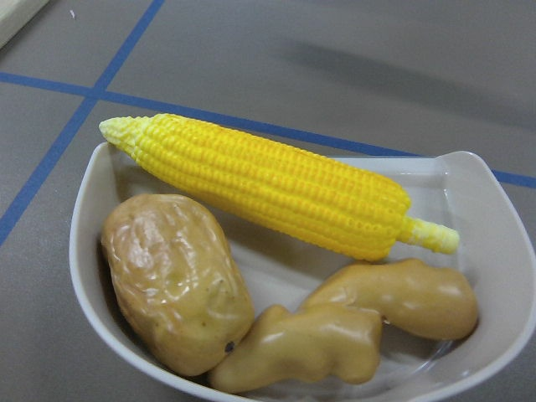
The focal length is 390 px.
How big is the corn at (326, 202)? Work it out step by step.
True size ~ 21.4 cm
Edges: (100, 128), (456, 245)
Apparent size = sqrt((456 - 100)**2 + (245 - 128)**2) = 375 px
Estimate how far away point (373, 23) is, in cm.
37.4
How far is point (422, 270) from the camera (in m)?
0.196
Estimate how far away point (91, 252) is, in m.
0.192
